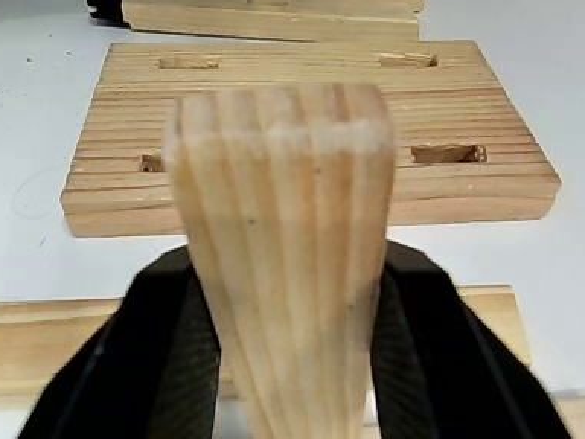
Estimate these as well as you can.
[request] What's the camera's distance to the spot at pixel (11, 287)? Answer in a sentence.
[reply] I'd estimate 20.3cm.
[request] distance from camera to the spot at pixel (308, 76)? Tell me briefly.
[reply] Around 27.4cm.
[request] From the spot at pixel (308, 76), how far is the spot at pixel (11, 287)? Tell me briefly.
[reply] Somewhere around 18.6cm.
